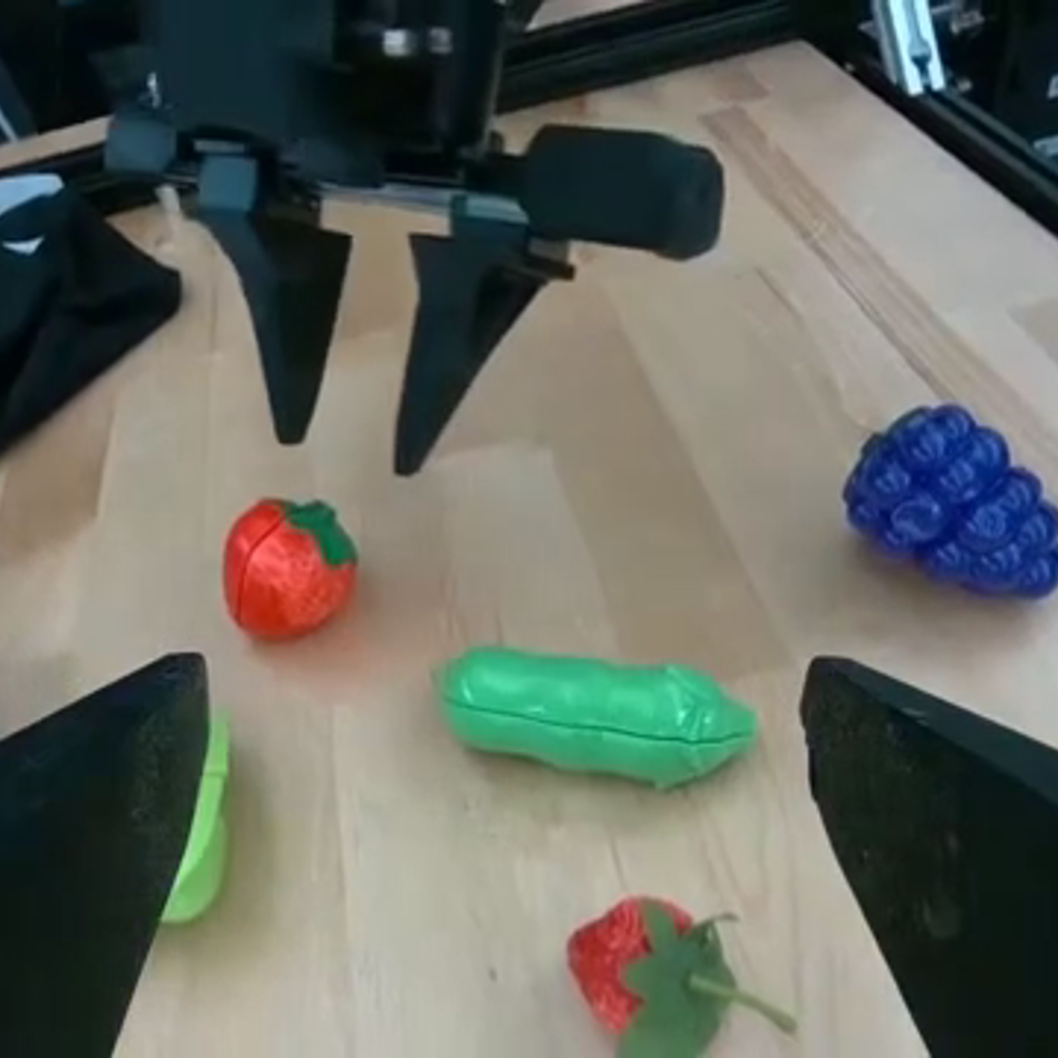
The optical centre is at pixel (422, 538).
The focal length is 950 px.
What are the camera-frame x, y, z coordinates of the green pod, in centimetres? The axes are x right, y down, z forward. (5.7, 4.9, 25.3)
